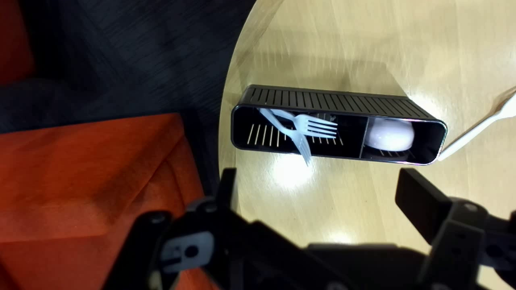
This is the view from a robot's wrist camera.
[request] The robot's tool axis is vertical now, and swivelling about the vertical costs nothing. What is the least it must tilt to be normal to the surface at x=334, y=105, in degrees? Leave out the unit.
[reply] 85
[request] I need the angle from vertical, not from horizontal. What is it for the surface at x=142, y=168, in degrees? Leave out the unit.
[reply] 3
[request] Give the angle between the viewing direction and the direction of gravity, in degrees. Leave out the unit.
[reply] 29
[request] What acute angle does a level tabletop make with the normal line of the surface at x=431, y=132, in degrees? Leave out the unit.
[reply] 23
